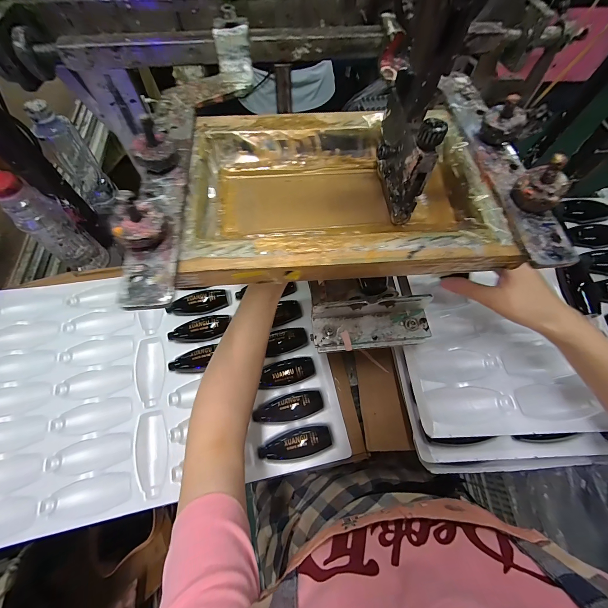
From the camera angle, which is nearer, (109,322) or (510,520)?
(109,322)

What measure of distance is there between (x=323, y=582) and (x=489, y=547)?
0.130m

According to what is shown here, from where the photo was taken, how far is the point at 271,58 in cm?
28.0

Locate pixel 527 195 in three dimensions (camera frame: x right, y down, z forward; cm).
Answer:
(15.2, -7.4, 19.3)

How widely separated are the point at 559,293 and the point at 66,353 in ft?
2.546

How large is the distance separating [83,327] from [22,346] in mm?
91

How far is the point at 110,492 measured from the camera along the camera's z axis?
381 millimetres

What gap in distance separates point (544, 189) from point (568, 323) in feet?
0.525

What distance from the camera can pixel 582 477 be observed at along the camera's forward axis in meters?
0.624

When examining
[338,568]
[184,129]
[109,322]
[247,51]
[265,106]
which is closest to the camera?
[338,568]

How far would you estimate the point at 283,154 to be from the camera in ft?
0.846

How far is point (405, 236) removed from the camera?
0.662 ft

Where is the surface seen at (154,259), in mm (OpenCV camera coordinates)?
(-97, -29, 185)

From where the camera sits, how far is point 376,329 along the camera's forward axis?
34.2 centimetres

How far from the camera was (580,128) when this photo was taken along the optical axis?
1.647 ft

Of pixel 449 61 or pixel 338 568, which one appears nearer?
pixel 449 61

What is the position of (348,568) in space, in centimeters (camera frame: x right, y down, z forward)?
(3.2, 19.3, 20.8)

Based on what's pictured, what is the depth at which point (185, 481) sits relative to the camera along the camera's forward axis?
0.887 feet

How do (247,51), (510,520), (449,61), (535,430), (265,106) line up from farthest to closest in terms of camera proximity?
1. (265,106)
2. (510,520)
3. (535,430)
4. (247,51)
5. (449,61)

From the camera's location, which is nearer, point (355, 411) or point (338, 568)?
point (338, 568)

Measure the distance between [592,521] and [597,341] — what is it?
0.630 meters

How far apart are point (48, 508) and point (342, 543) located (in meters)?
0.405

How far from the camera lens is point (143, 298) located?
0.567 ft
